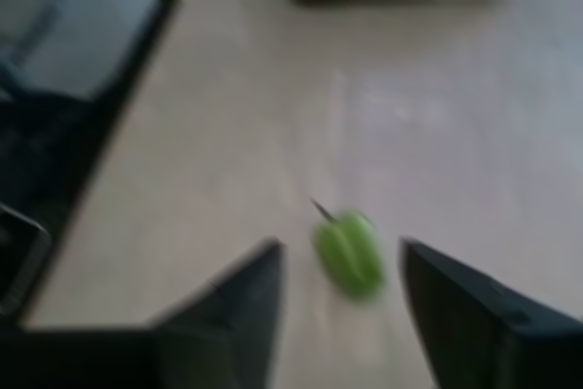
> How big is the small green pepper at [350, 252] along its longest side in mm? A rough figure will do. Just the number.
38
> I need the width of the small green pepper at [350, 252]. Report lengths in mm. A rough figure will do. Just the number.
25
